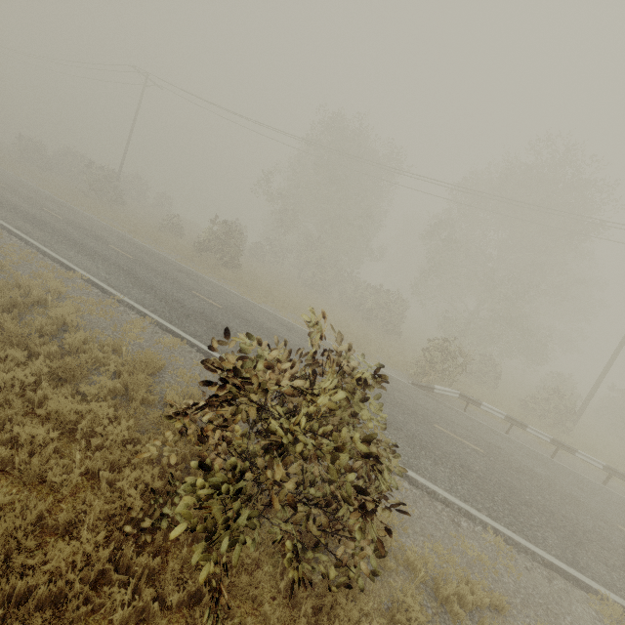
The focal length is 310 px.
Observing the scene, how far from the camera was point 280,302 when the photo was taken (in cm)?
2025

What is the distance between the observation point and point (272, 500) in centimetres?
328

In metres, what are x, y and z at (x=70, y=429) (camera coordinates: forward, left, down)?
(5.66, 4.37, 2.11)

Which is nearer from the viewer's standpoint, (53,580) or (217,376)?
(53,580)

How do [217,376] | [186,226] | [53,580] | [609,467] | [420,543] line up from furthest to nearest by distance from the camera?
[186,226] > [609,467] > [217,376] > [420,543] > [53,580]

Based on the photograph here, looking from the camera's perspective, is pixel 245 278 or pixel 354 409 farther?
pixel 245 278

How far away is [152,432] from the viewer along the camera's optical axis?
5.92 m

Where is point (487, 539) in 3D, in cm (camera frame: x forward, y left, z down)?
(711, -399, 517)

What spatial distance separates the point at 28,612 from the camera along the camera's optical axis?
332 cm

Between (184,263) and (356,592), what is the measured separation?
63.1ft

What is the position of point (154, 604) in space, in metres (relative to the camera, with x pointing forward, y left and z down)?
(3.57, 1.80, 3.33)

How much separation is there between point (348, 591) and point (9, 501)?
482 centimetres

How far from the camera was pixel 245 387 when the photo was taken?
3.59 m

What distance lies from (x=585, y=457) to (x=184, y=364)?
16373 mm

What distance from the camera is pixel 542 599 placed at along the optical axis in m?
6.14

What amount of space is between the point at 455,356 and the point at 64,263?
1764cm

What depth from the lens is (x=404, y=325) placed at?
32.5 meters

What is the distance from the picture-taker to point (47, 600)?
3.42 metres

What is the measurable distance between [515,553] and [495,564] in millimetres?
1023

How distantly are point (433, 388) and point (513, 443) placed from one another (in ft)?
12.2

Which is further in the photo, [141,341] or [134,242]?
[134,242]

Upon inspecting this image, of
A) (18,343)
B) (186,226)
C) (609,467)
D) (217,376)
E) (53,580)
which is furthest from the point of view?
(186,226)
